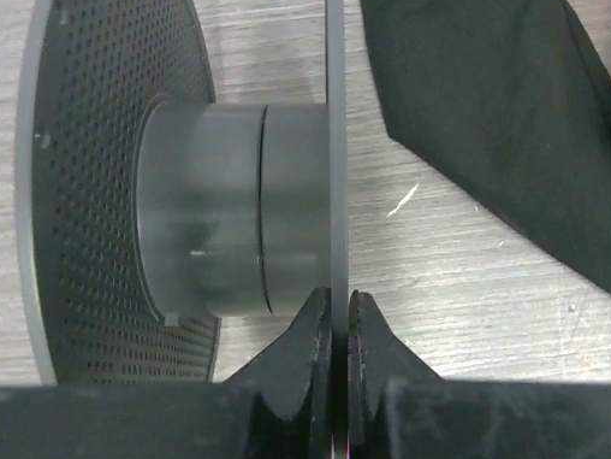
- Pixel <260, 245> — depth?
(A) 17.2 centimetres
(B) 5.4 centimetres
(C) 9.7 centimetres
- A
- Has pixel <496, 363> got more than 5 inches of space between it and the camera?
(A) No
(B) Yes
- B
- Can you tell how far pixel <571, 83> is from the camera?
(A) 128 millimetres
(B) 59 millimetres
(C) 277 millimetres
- C
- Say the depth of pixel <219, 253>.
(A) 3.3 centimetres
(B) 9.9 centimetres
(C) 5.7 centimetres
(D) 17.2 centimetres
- D
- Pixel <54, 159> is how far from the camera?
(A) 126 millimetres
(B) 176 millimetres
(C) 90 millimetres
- A
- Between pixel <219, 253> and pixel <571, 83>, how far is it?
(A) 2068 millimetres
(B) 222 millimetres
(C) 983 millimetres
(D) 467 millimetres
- B
